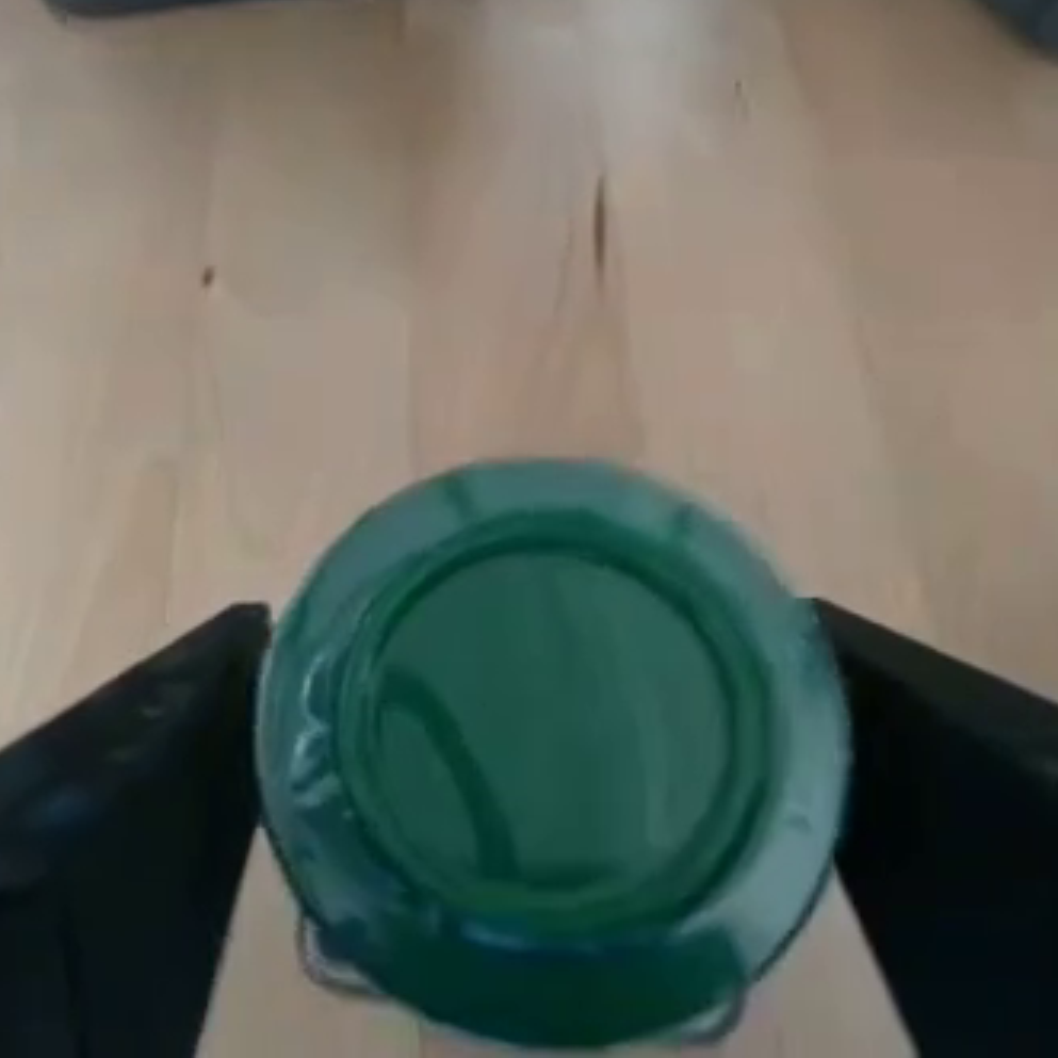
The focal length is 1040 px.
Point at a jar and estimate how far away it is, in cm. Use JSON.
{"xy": [557, 733], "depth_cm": 7.3}
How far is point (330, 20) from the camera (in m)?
0.27
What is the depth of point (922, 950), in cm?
8.0
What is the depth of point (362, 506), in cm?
20.4
